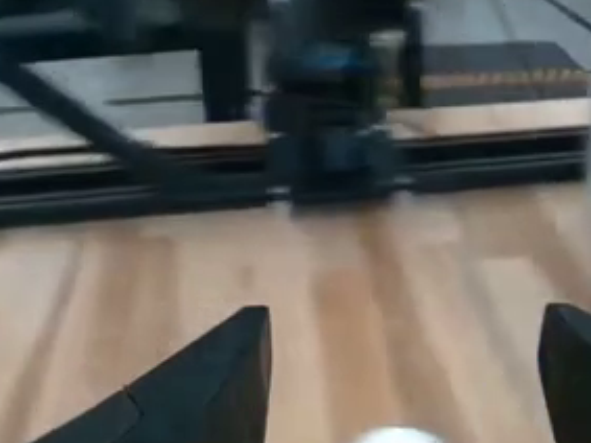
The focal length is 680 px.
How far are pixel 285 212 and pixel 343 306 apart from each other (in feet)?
0.44

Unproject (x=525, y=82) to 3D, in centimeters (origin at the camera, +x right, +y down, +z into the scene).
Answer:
(99.4, -60.0, 285.4)

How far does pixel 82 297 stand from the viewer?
51.1 cm

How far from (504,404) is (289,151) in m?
0.30

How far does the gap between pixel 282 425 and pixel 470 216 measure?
0.26 metres

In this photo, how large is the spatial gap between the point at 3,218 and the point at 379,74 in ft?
1.11

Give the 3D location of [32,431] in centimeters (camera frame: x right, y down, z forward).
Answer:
(-15.4, 12.3, 40.8)

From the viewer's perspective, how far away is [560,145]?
645 millimetres

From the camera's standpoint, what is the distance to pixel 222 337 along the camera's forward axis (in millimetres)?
93

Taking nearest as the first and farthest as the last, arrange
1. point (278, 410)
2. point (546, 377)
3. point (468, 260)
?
point (546, 377) < point (278, 410) < point (468, 260)

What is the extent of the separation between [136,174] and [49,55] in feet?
1.33

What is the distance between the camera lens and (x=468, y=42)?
3.27 m

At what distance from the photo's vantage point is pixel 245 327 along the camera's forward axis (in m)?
0.10

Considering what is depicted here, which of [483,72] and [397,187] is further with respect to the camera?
[483,72]

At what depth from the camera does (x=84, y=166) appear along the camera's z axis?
63.4 centimetres

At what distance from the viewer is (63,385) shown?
1.440 feet

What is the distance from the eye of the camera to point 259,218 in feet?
1.92

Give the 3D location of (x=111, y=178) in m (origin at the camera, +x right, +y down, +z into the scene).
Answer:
(-0.163, -0.038, 0.619)

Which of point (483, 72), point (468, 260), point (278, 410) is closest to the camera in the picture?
point (278, 410)

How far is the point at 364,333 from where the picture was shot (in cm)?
46.0

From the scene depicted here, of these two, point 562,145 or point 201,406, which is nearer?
point 201,406

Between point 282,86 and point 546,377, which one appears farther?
point 282,86

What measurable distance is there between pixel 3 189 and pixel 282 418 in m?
0.36
